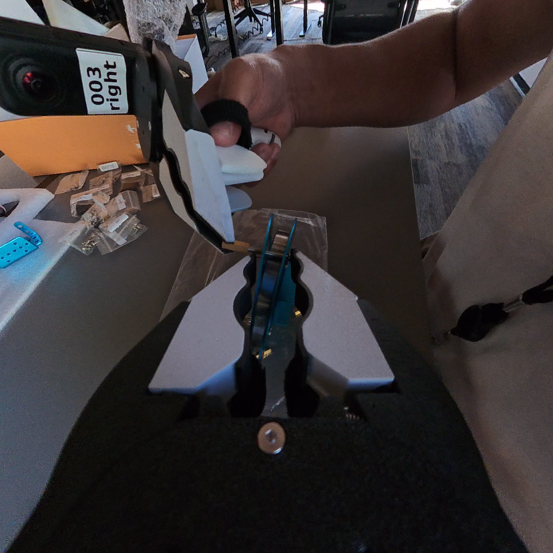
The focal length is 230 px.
In terms of depth, which comes first from the camera: the blue disc assembly at [279, 287] or the blue perforated bracket at [18, 248]?
The blue disc assembly
Compute the depth difference, the orange box at [66, 140] minus the small brass standoff at [235, 246]. A rough figure will do.
9 inches
Of the surface at [266, 32] and the surface at [344, 55], is the latter farther from the camera? Return a boolean.
False
Out of the grey table at [75, 329] and the surface at [195, 136], which is closer in?
The surface at [195, 136]
Estimate depth: the surface at [133, 31]. A rough figure will do.
17 inches
